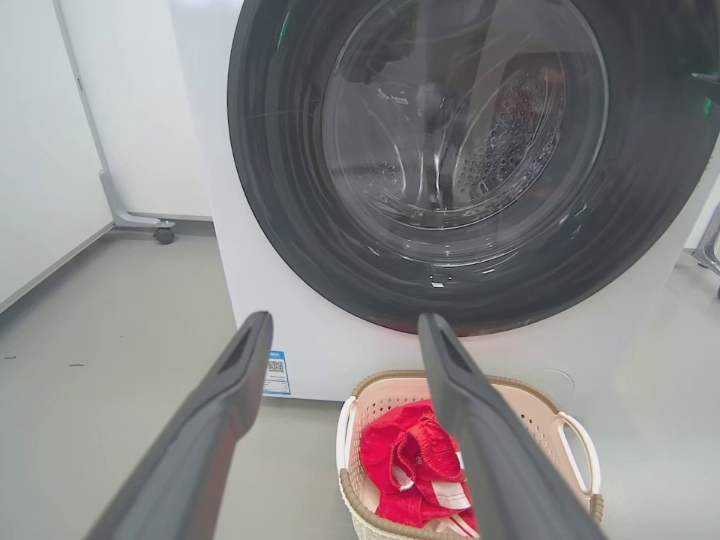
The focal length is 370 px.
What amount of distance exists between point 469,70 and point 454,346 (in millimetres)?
389

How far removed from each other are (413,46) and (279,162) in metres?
0.181

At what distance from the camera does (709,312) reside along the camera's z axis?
921 mm

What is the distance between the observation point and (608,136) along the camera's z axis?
0.367 m

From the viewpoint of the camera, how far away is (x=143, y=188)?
1.147m

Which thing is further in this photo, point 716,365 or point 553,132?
point 716,365

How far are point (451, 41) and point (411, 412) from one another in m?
0.431

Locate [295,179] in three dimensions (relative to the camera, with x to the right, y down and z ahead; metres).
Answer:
(-0.071, -0.100, 0.413)

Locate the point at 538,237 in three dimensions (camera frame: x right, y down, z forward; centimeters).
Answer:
(20.5, -3.7, 42.8)

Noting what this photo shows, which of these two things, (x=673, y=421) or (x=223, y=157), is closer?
(x=223, y=157)

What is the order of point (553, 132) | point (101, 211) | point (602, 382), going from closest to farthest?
point (553, 132) → point (602, 382) → point (101, 211)

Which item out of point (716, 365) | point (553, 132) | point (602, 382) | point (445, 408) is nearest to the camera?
point (445, 408)

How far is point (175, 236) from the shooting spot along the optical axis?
1230mm

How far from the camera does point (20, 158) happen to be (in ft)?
2.648

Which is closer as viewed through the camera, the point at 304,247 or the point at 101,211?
the point at 304,247

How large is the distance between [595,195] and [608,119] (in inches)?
2.90

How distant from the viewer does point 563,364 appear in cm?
54.0

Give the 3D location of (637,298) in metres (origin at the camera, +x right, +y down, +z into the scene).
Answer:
(0.359, 0.037, 0.475)

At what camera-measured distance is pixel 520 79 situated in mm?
386

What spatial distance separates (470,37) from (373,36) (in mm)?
96

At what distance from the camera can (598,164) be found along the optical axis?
0.383 metres

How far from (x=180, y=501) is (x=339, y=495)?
1.753ft

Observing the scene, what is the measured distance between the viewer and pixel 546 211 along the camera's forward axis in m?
0.434
